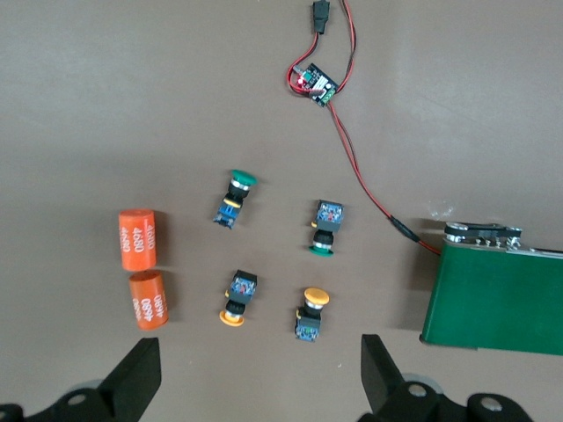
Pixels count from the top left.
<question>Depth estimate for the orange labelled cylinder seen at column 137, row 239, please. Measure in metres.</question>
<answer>The orange labelled cylinder seen at column 137, row 239 is at a depth of 0.472 m.</answer>
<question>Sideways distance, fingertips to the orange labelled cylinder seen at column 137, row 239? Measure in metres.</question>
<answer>Laterally, the orange labelled cylinder seen at column 137, row 239 lies away from the gripper tips by 0.194 m left.</answer>
